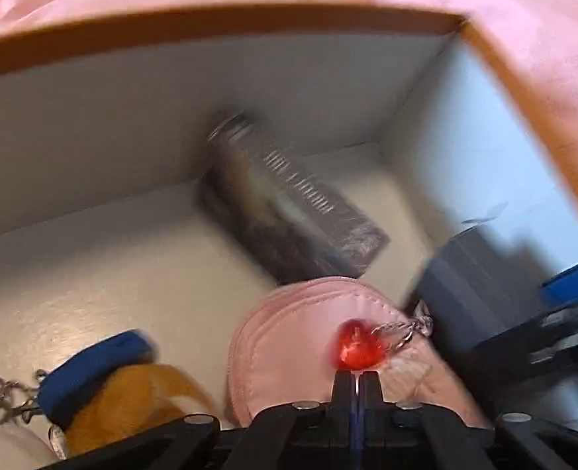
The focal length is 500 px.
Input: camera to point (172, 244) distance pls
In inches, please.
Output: Along the camera's viewing axis, point (172, 244) is 8.8 inches out.
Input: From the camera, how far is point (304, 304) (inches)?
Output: Looking through the camera, point (304, 304) is about 6.4 inches away.
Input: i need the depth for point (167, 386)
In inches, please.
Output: In this image, the depth of point (167, 386) is roughly 5.4 inches.
